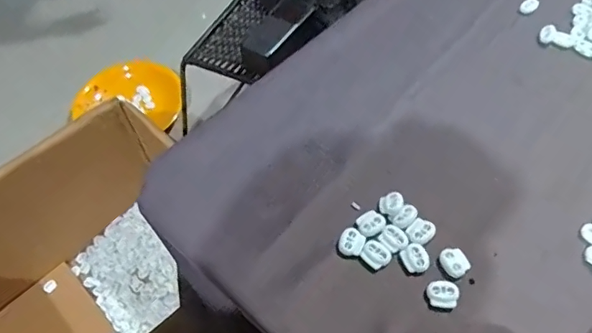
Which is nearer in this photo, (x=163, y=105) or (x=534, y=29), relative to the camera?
(x=534, y=29)

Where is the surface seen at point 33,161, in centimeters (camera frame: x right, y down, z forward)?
(-40.4, -0.8, 76.0)

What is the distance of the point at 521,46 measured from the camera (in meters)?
0.508

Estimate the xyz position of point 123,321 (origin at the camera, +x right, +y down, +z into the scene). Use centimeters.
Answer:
(-30.3, 27.3, 86.8)

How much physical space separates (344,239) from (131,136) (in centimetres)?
58.5

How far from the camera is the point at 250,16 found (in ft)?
2.694

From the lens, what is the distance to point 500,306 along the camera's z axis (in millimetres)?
354

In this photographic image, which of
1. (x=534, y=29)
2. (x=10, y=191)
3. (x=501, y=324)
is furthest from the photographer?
(x=10, y=191)

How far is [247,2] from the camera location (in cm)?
84.0

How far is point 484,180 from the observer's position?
1.350 feet

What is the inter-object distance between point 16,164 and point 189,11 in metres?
1.171

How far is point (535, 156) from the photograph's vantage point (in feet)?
1.388

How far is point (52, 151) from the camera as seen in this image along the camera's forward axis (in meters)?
0.771

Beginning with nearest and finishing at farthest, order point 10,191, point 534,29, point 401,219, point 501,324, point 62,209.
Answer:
point 501,324, point 401,219, point 534,29, point 10,191, point 62,209

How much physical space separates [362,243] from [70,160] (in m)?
0.603

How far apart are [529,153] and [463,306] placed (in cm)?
15.5

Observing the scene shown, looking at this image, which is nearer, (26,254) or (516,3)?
(516,3)

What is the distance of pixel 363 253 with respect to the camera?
37.7 cm

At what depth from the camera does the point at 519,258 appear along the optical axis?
1.222 feet

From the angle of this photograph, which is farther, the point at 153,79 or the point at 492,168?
the point at 153,79

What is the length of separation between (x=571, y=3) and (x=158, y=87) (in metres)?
0.914

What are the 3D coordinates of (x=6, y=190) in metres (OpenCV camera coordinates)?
(-0.449, 0.037, 0.767)

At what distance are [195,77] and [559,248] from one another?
1.827 feet
